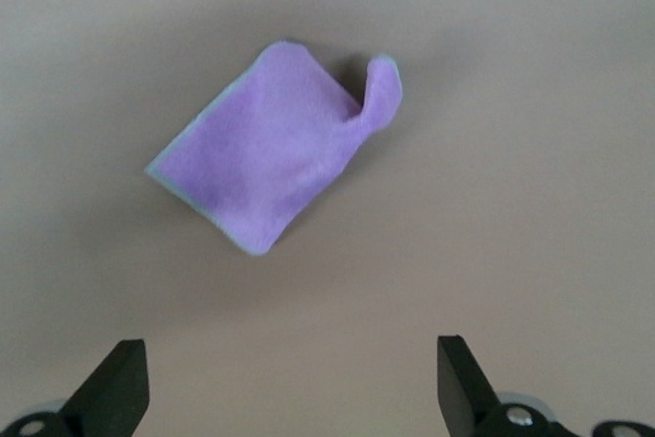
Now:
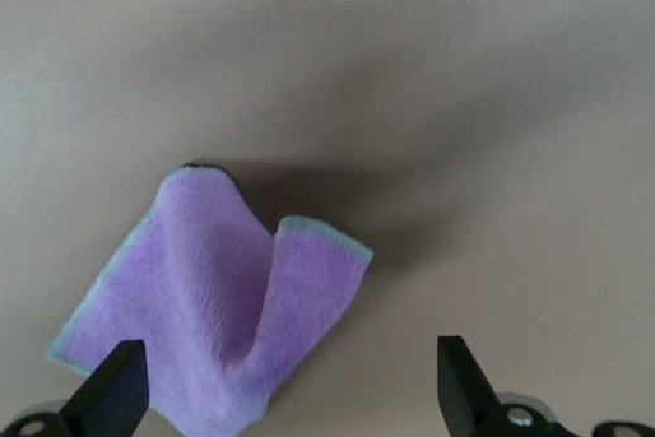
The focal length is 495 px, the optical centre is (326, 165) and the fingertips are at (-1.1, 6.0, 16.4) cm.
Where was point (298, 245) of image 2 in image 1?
[380, 71]
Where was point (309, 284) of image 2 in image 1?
[388, 87]
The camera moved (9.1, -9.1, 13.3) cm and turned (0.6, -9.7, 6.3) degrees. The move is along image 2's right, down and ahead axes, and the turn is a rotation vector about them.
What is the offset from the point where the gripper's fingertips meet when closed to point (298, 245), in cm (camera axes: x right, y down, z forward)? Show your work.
Match in image 1: (380, 71)
Lens distortion: small
With the camera's turn undone = (380, 71) rotated by (-0.6, 9.7, -6.3) degrees = (456, 63)
Disparity in y = 63 − 245 = -182 px
Pixels from centre = 63 − 165 = -102 px
Depth = (focal length × move down − pixels from centre × move ahead) / disparity = (495 × (-9.1) − (-102) × 13.3) / (-182) = (-4504.5 − (-1356.6)) / (-182) = -3147.9 / (-182) = 17.3 cm
Right of the camera = (x − centre x) × depth / focal length = (298 − 326) × 17.3 / 495 = -1.0 cm
Down from the camera = (y − centre y) × depth / focal length = (245 − 165) × 17.3 / 495 = 2.8 cm
Offset = (right, down, depth) − fingertips = (-1.0, 2.8, 17.3) − (-1.1, 6.0, 16.4) = (0.1, -3.2, 0.9) cm
Between the fingers? no
